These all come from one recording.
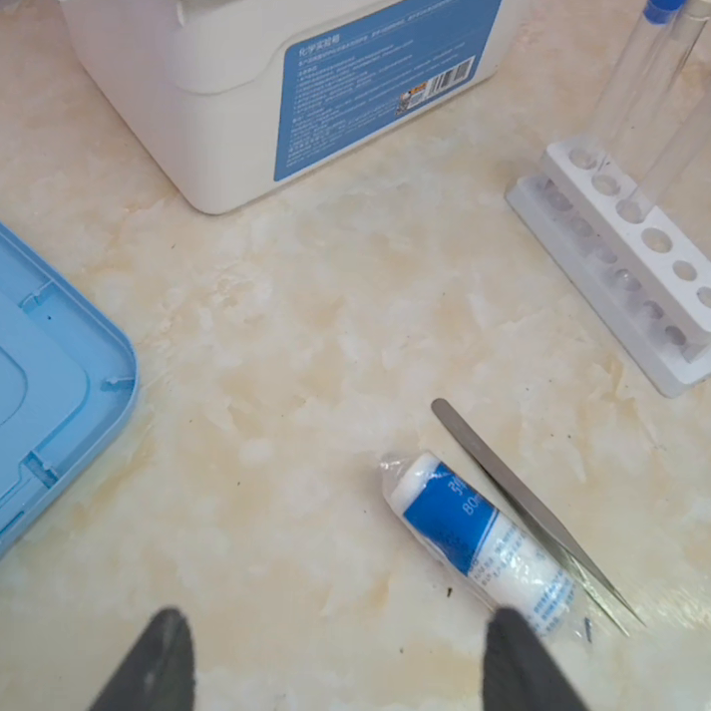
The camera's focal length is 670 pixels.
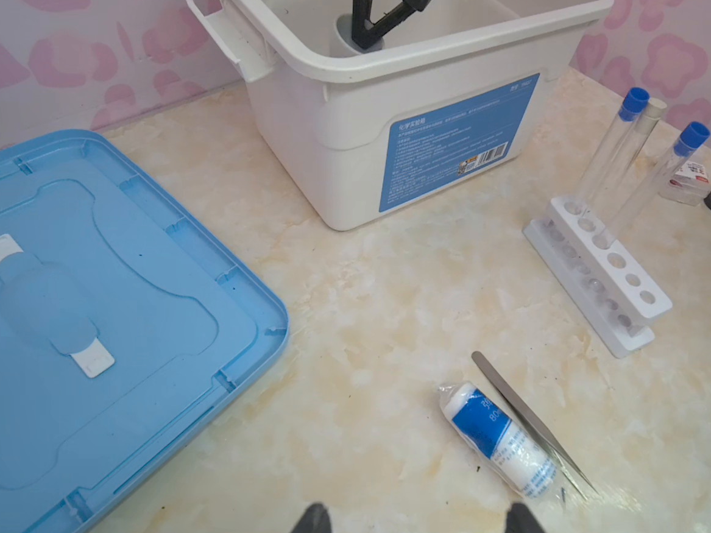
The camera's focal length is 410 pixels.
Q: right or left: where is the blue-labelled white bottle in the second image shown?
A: right
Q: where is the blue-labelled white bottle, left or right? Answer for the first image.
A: right
